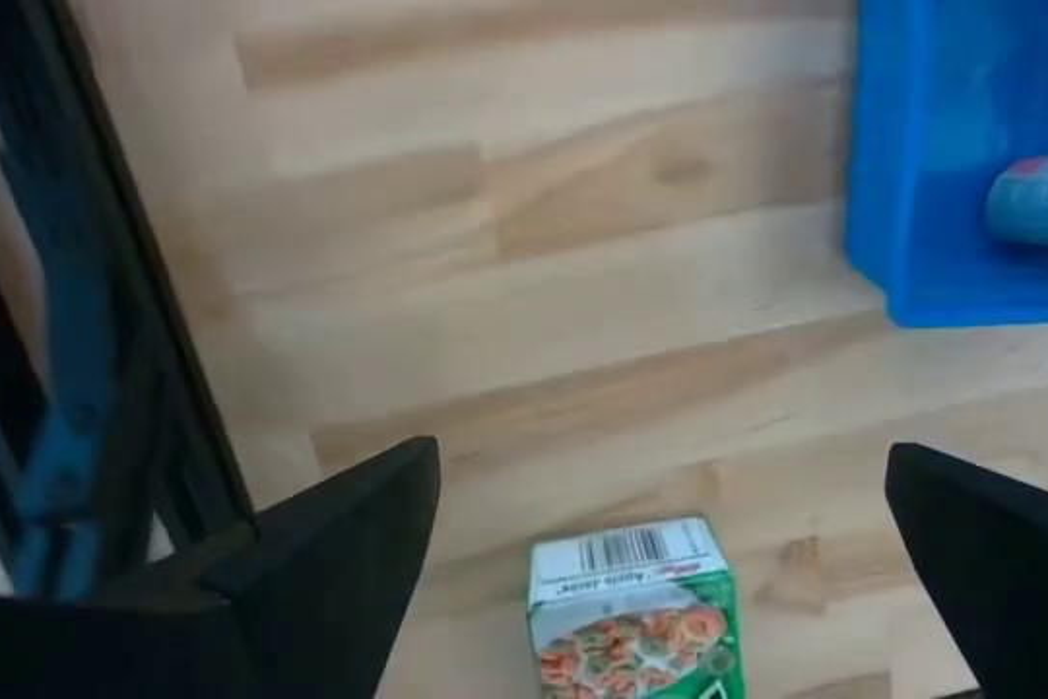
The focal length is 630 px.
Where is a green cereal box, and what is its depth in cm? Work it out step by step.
Pixel: (631, 612)
Edge pixels: (530, 625), (735, 606)
Apparent size = √((735 - 530)² + (625 - 606)²) = 206 px
True size ≈ 7.3 cm
Distance = focal length × true size / apparent size = 630 × 7.3 / 206 = 22.3 cm
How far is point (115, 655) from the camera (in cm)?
4.6
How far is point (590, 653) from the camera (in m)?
0.224
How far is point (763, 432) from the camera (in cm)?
25.5
